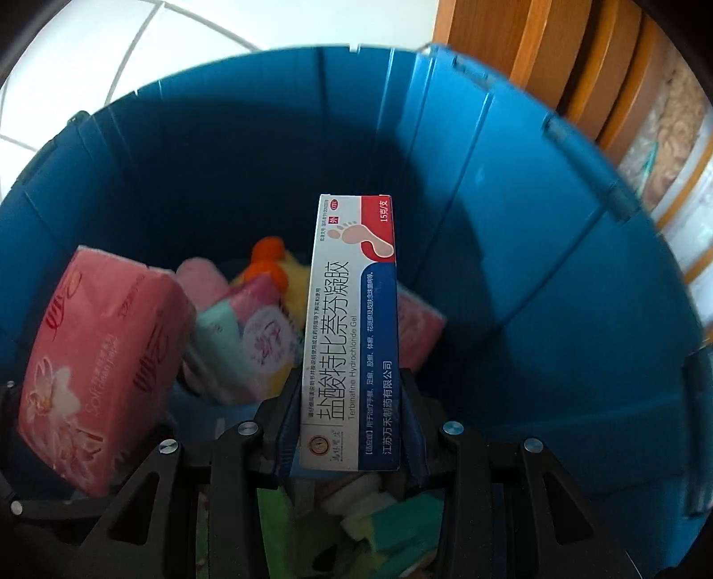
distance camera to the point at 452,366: 19.4cm
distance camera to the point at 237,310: 15.4cm
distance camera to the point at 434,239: 20.7cm
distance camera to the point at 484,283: 15.4cm
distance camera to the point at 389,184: 28.2cm
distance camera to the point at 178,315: 9.7cm
